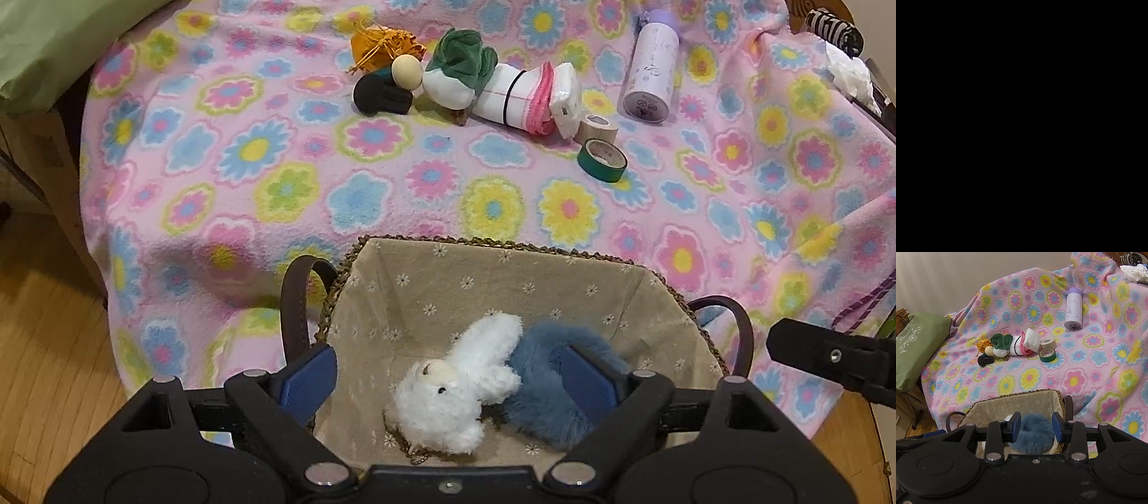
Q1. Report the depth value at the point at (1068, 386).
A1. 314 millimeters

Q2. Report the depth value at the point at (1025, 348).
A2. 429 millimeters

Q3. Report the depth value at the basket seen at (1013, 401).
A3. 350 millimeters

